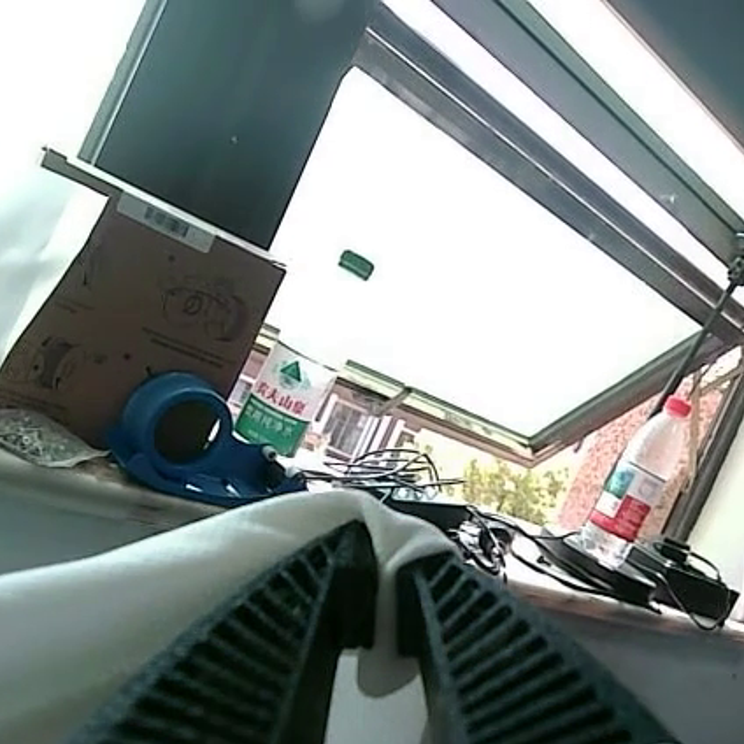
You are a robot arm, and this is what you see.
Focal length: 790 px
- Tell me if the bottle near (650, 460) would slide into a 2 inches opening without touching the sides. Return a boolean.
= false
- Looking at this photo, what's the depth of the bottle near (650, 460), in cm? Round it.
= 118
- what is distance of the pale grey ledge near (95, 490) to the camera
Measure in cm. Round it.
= 58
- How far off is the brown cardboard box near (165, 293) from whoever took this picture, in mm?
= 627
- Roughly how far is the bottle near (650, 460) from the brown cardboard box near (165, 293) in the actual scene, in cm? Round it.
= 79
